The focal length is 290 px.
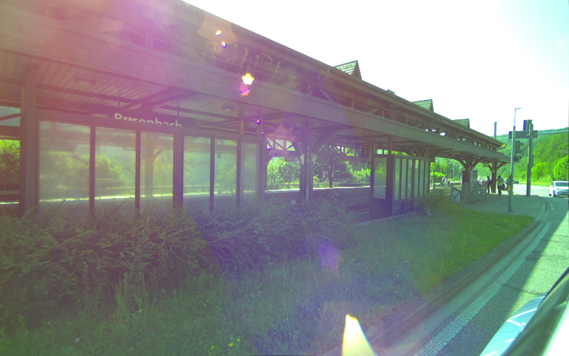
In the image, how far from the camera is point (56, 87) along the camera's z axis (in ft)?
16.6

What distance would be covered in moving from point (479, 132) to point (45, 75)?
25.9 m

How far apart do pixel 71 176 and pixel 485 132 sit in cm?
2621

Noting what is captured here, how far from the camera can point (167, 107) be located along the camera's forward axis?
21.1 feet

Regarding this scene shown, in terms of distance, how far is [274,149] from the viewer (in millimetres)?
24940

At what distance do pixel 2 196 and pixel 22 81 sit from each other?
1556 cm

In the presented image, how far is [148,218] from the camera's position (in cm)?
426

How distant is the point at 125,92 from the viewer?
16.6 ft

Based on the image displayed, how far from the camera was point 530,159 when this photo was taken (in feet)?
83.3

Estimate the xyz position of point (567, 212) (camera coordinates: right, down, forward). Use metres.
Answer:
(12.93, 1.65, 13.24)

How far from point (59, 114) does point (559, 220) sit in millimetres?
14974

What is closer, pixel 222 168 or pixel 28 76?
pixel 28 76

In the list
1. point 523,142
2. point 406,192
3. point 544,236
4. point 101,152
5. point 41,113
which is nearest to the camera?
point 41,113

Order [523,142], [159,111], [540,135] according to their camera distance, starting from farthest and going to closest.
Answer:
[540,135] → [523,142] → [159,111]

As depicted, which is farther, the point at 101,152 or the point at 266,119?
the point at 266,119

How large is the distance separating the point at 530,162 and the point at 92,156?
32.3 m

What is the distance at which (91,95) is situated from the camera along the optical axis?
5418 mm

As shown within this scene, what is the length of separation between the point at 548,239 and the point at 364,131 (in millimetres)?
5332

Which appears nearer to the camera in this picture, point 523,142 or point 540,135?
point 523,142

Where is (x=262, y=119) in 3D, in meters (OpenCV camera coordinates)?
(-0.46, -1.33, 7.34)

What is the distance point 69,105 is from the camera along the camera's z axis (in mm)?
6101

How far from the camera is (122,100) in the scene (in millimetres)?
5826

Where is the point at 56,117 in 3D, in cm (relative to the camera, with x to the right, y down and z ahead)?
(-284, -70, 372)
